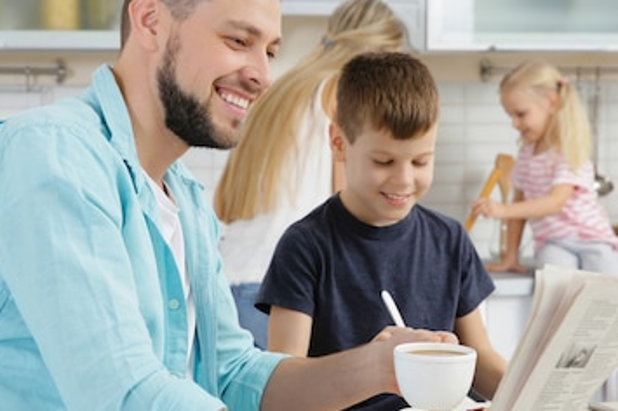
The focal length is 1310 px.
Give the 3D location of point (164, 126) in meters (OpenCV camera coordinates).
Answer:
(-0.18, -0.10, 1.62)

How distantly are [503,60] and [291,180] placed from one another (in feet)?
4.06

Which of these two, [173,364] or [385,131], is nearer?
[173,364]

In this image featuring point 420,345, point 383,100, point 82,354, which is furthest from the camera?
point 383,100

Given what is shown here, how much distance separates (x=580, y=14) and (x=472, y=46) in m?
0.35

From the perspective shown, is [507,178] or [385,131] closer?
[385,131]

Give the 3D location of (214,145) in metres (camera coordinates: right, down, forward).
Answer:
(-0.12, -0.07, 1.63)

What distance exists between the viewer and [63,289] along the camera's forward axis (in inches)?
50.4

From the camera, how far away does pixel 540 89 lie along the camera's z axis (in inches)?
144

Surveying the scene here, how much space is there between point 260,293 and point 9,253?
1.00 metres

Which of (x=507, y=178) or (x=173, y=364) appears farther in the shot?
(x=507, y=178)

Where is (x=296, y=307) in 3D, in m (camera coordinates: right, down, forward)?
(-0.02, 0.17, 2.23)

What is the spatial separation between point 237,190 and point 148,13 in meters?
1.50

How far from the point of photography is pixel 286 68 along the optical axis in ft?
12.7

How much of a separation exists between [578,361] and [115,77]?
0.73 m

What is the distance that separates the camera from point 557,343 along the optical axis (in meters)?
1.13

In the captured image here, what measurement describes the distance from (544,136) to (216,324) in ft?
6.95

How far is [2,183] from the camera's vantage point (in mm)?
1329

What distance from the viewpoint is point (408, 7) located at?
363 cm

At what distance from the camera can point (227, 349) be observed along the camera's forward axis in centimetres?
180

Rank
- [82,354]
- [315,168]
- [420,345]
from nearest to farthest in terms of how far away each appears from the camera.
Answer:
[82,354], [420,345], [315,168]

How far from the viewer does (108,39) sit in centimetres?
343

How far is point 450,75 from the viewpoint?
3.97 meters
